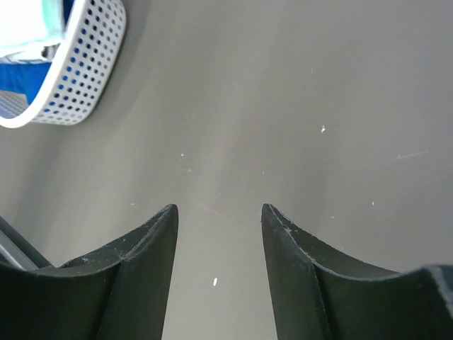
Prompt: Could you work out how far sideways the hand must move to line up with the bright green towel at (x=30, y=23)? Give it in millimeters. Write numbers in words.
Response: left: two hundred two millimetres

Prompt: Along the tool's pointing axis, how far past the tip is the bright green towel? Give it in millimeters. Write numbers in words.
Response: two hundred twenty-eight millimetres

